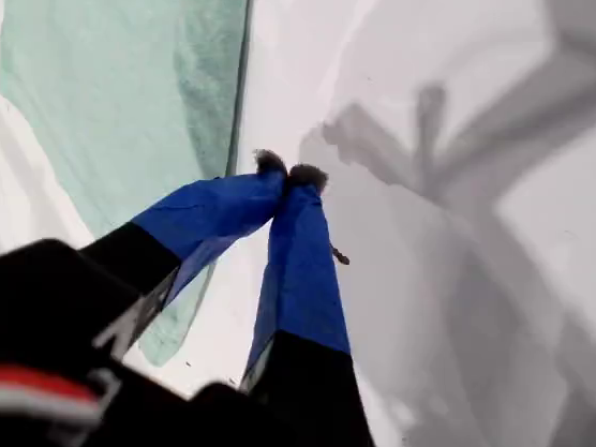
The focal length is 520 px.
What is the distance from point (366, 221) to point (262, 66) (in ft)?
0.209

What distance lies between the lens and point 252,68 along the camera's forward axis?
182mm

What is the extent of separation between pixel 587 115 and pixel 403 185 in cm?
4.9

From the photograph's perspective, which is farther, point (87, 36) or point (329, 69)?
point (87, 36)

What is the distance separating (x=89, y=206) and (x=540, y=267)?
0.836 feet

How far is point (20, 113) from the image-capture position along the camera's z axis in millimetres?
363

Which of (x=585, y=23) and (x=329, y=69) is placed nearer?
(x=585, y=23)

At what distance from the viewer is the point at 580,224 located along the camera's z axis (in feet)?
0.393

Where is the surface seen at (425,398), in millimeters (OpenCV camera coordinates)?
(39, 54, 163)

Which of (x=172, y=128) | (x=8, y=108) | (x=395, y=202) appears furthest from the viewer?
(x=8, y=108)

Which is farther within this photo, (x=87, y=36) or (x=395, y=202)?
(x=87, y=36)

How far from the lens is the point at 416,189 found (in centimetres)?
14.7

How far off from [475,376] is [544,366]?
0.066ft

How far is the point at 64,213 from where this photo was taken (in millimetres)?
353

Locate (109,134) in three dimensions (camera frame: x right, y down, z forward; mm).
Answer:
(-93, -44, 259)

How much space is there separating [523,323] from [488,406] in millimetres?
29

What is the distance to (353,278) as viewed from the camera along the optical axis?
0.173 m

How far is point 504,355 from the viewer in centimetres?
14.1

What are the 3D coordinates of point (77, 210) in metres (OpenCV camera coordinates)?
(-0.138, -0.008, 0.325)

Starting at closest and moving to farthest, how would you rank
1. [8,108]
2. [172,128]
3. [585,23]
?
[585,23]
[172,128]
[8,108]

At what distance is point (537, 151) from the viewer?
0.122 metres

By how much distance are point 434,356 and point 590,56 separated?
0.089 m

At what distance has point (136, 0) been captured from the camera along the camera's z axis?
21.0cm
